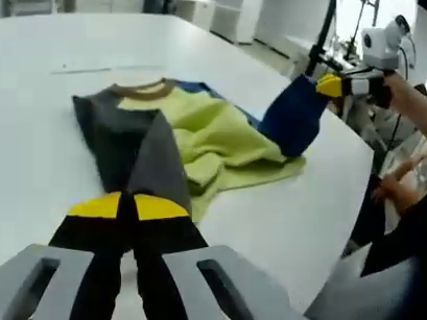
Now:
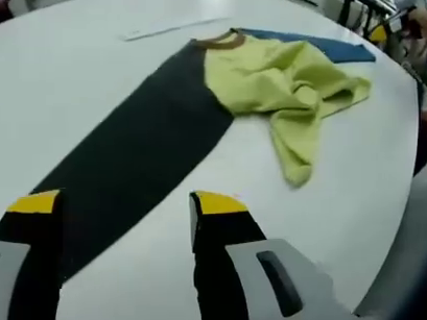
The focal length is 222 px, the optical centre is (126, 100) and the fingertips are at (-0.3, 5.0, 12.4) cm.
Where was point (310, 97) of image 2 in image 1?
[208, 168]
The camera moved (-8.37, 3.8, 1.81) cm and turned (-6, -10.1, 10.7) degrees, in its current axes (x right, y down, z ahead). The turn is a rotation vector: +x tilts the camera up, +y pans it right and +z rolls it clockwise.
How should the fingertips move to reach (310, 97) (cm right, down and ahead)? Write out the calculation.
Same point in image 1: (208, 168)
Lens distortion: too large to triangulate
Depth ≈ 21.6 cm
Right of the camera ≈ 24.1 cm
Down from the camera ≈ -0.4 cm
From the fingertips = (right, down, depth) - fingertips = (24.1, -0.4, 21.6) - (-0.3, 5.0, 12.4) = (24.4, -5.4, 9.2) cm
Between the fingers? no
